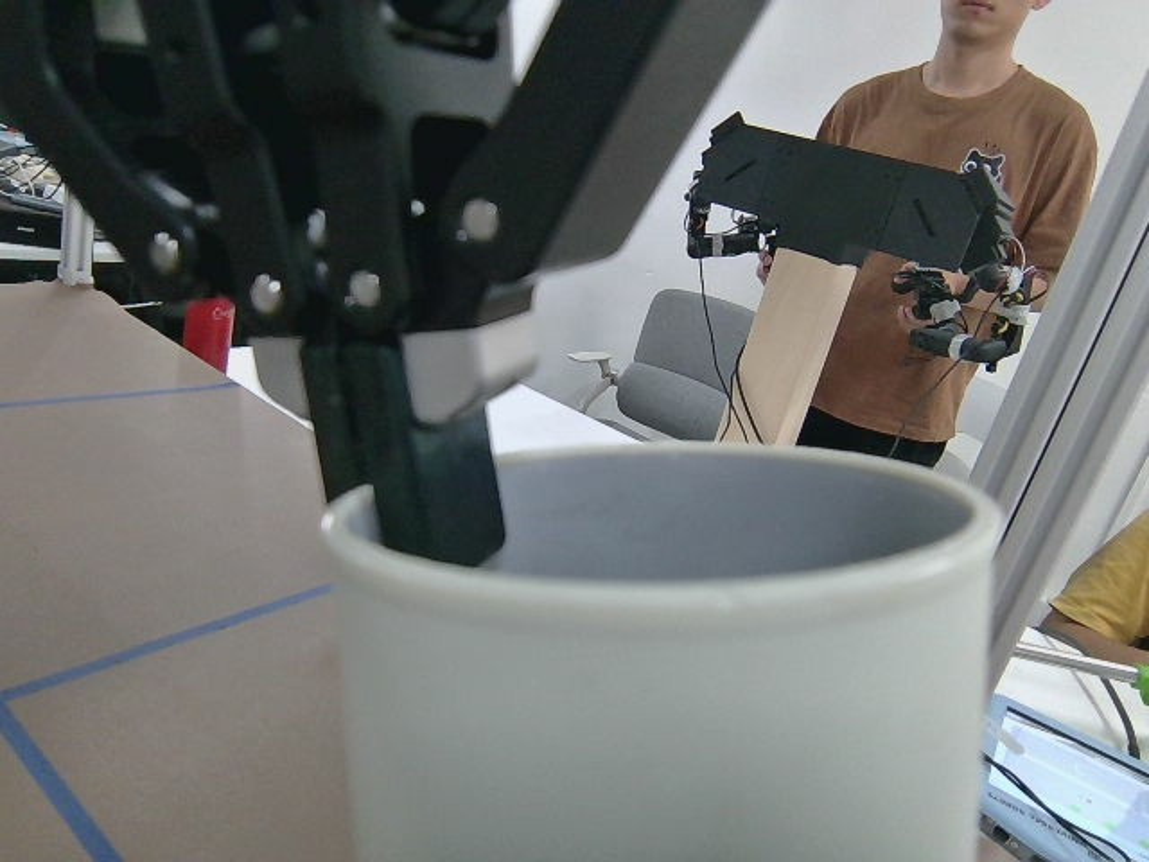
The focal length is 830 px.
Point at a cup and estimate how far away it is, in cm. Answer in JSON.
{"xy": [665, 683], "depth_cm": 8.1}
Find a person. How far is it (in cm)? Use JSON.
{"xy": [916, 112], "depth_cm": 155.9}
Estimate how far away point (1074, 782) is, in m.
0.776
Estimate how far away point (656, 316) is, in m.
2.530
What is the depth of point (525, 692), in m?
0.084
